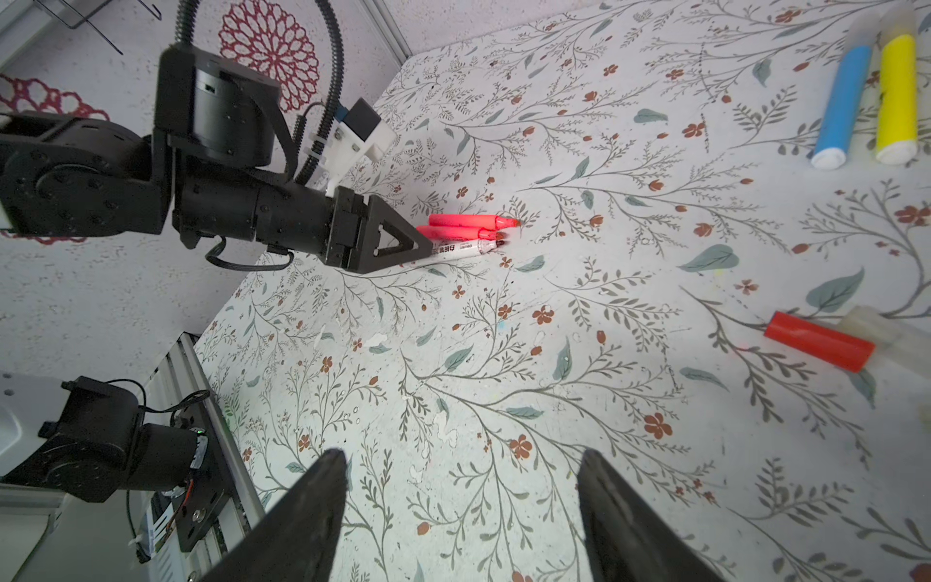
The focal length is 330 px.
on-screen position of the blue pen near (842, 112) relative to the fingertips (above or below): above
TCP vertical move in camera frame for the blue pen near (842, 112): up
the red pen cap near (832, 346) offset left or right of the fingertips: right 191 millimetres
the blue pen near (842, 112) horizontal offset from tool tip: right 259 millimetres
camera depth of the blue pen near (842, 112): 219 millimetres
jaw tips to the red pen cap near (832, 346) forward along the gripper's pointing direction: 71 millimetres
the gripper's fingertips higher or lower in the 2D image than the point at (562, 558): higher
